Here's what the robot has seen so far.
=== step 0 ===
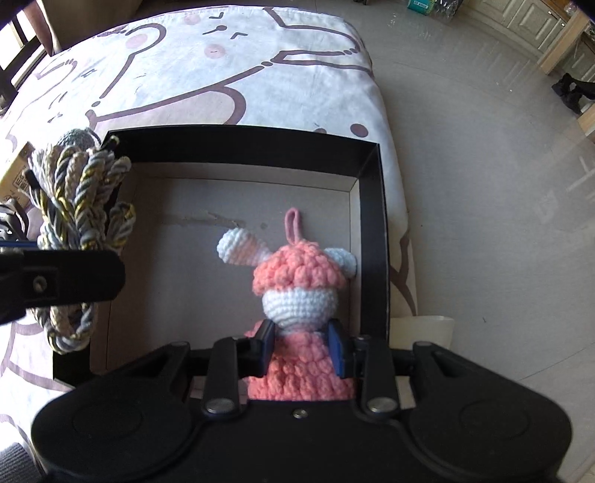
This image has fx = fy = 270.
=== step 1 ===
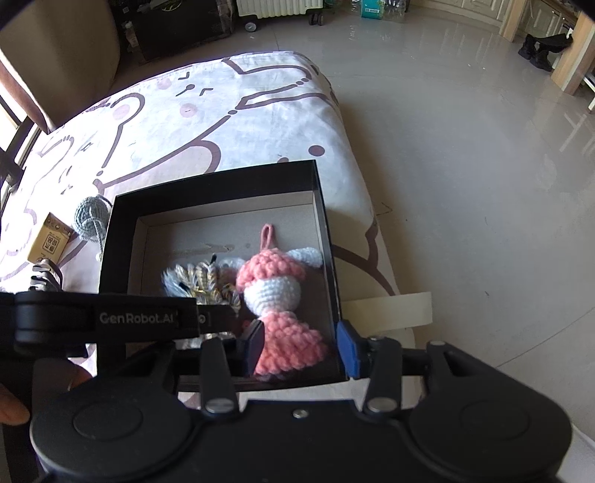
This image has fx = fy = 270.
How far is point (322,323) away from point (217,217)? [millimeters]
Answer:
144
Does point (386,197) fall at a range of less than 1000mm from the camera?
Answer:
yes
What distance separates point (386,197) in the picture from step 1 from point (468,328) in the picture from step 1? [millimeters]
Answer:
271
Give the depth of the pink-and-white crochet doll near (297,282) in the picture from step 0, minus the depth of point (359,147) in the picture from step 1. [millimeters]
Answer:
-408
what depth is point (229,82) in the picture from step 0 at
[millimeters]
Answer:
248
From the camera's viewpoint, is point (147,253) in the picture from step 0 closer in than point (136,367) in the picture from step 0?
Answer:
no
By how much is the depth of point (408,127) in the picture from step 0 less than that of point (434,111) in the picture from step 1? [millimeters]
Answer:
73
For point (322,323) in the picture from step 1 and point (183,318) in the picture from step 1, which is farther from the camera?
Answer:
point (322,323) in the picture from step 1
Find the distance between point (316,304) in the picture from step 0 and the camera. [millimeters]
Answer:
117
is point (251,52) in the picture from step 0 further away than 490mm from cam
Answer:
no
